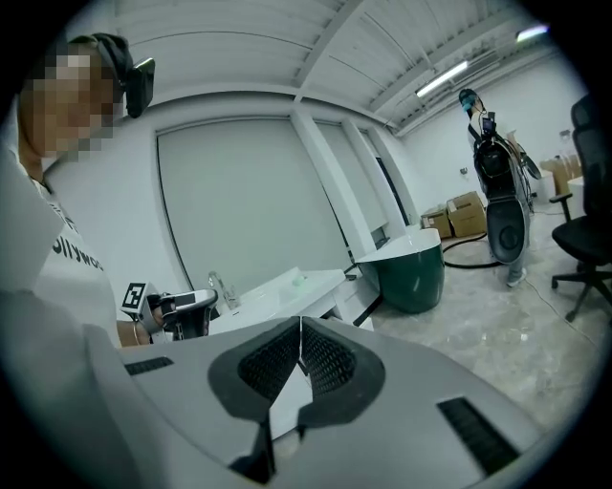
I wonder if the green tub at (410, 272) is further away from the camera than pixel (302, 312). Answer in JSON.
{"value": true}
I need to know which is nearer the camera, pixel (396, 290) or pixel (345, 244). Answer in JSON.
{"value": "pixel (396, 290)"}
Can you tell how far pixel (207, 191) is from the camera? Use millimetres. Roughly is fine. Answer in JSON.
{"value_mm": 1030}
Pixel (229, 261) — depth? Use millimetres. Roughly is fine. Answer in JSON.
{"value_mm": 1045}
